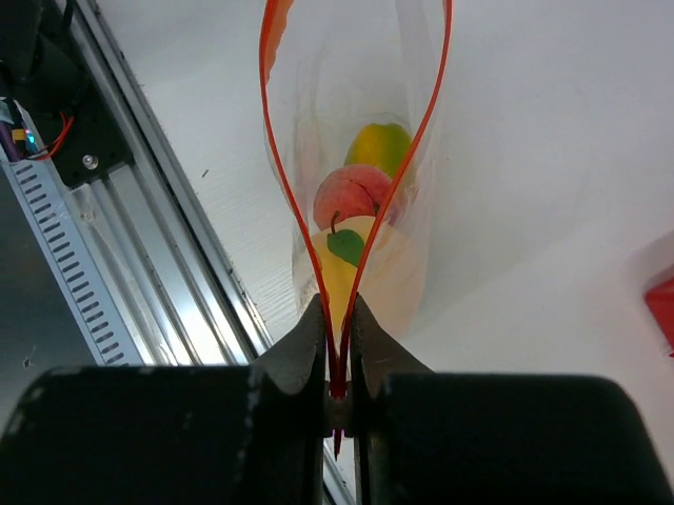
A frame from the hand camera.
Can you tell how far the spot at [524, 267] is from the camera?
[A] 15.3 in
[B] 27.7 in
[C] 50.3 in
[A] 15.3 in
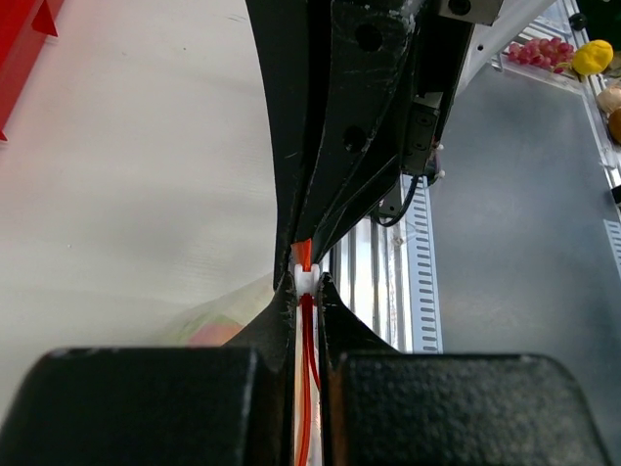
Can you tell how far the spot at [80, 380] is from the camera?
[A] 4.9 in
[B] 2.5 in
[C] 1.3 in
[C] 1.3 in
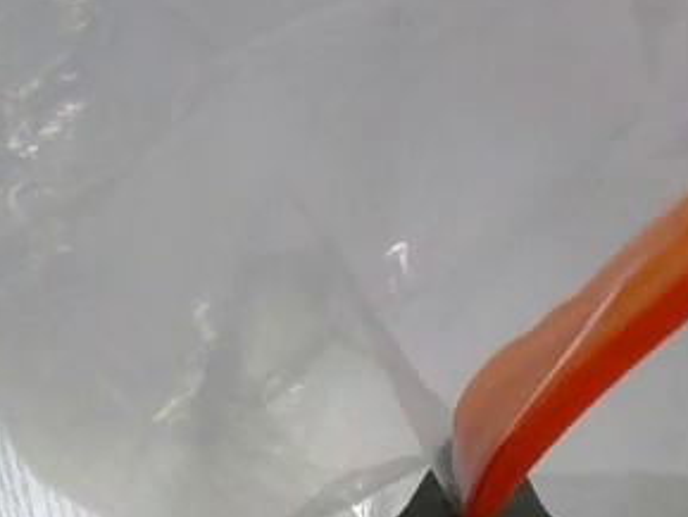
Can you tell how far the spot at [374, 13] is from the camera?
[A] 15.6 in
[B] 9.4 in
[A] 15.6 in
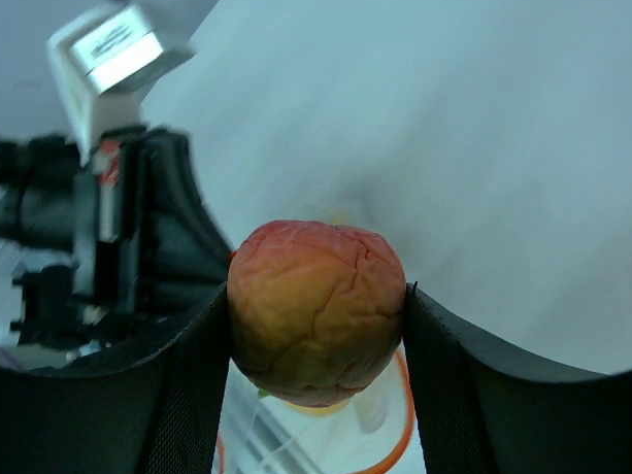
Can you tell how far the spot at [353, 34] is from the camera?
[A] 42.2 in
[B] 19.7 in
[B] 19.7 in
